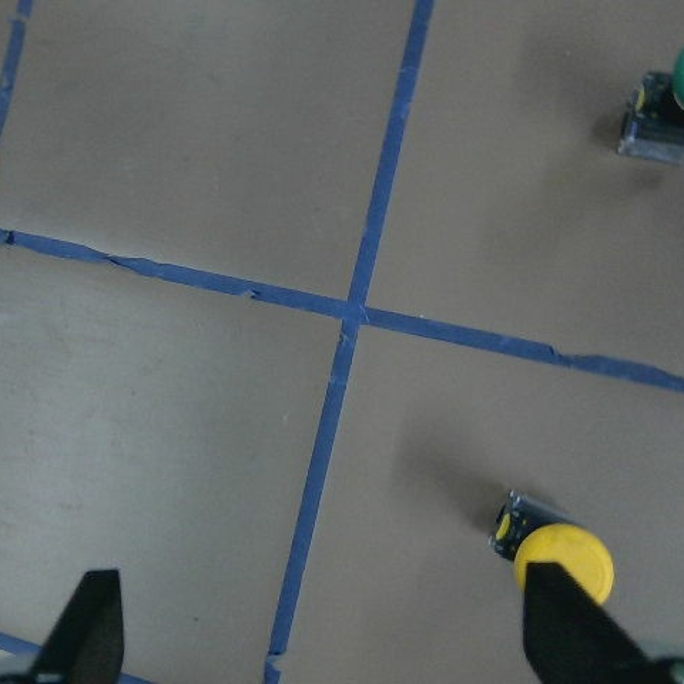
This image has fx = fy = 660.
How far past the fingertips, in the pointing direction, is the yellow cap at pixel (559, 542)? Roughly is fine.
Something like 11 cm.
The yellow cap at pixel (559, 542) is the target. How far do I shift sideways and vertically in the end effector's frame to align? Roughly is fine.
The gripper should go 11 cm right and 3 cm down.
